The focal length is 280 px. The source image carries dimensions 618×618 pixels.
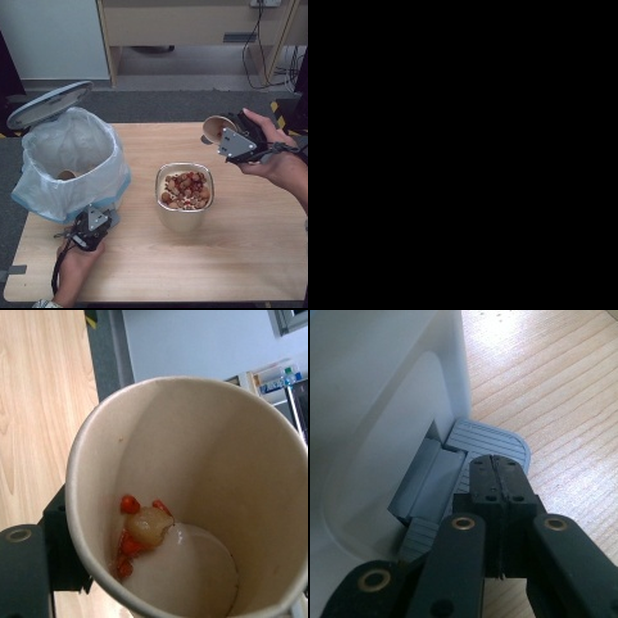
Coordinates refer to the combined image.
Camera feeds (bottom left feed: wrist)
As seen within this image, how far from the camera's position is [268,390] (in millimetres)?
1494

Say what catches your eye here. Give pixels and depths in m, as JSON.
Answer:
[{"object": "cup", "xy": [189, 503], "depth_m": 0.142}]

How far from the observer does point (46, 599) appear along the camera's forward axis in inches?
1.95

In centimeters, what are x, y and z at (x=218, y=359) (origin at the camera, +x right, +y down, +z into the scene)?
(33.4, -54.0, 142.8)

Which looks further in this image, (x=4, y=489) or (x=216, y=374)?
(x=216, y=374)

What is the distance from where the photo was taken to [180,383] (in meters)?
0.093

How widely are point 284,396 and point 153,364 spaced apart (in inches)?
33.48

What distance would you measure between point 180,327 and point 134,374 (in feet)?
1.247

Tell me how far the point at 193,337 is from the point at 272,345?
1.380 ft

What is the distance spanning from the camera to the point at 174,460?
0.124 metres

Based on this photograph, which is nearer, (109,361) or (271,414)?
(271,414)

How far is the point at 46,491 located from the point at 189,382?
1.046ft

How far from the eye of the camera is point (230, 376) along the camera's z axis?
4.600 feet

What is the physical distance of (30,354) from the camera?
1.295 ft

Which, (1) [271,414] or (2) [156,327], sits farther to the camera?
(2) [156,327]

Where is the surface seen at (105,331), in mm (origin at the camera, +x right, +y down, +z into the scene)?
(-293, -813, 1702)

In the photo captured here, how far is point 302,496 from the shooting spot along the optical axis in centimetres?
7.7

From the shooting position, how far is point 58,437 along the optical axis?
0.404 metres
